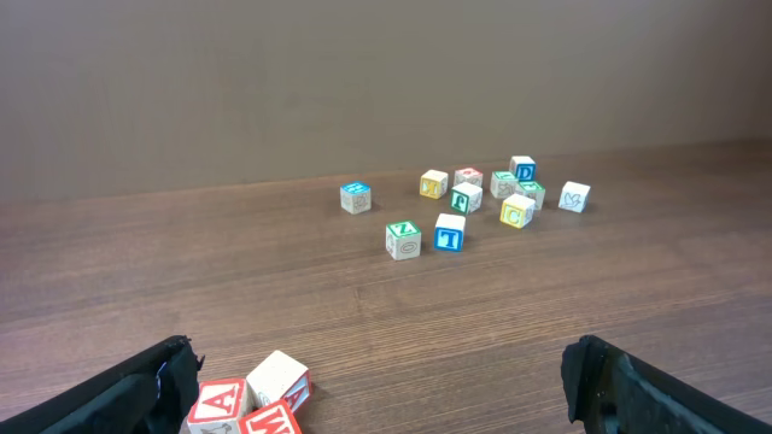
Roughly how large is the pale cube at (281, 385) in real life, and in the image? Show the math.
True size ≈ 3.9 cm
Edge pixels: (259, 364), (300, 404)
Size in pixels = √((300 - 259)² + (404 - 364)²) = 57 px
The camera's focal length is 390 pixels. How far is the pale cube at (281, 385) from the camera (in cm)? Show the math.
Distance from the camera = focal length · true size / size in pixels = 390 · 3.9 / 57 = 26.7 cm
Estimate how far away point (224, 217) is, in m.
0.50
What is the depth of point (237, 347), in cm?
31.6
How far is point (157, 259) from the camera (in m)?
0.42
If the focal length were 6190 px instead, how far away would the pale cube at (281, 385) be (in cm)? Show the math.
Distance from the camera = focal length · true size / size in pixels = 6190 · 3.9 / 57 = 423.5 cm
